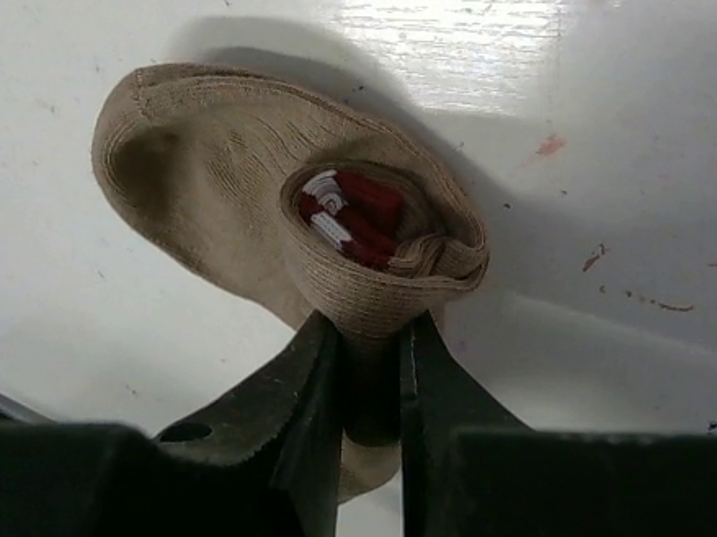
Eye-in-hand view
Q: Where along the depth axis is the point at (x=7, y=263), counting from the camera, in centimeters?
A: 31 centimeters
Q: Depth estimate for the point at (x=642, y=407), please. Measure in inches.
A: 6 inches
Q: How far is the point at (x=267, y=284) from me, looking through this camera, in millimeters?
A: 183 millimeters
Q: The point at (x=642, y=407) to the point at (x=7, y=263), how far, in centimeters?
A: 28 centimeters
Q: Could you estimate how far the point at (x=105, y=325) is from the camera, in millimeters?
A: 291 millimeters
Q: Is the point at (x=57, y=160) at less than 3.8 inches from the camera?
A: nope
